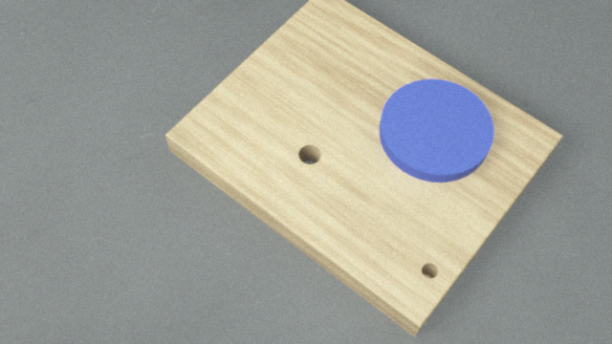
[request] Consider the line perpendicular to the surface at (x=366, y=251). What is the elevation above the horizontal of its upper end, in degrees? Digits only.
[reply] 90
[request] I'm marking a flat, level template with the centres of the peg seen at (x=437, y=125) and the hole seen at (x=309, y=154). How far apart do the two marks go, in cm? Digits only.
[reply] 5.1
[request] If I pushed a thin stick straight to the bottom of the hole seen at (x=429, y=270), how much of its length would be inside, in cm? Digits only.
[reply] 1.2
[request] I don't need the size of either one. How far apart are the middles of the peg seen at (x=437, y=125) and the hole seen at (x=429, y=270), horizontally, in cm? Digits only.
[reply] 5.9
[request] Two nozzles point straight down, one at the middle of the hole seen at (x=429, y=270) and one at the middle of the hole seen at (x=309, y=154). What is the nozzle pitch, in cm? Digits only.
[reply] 6.5
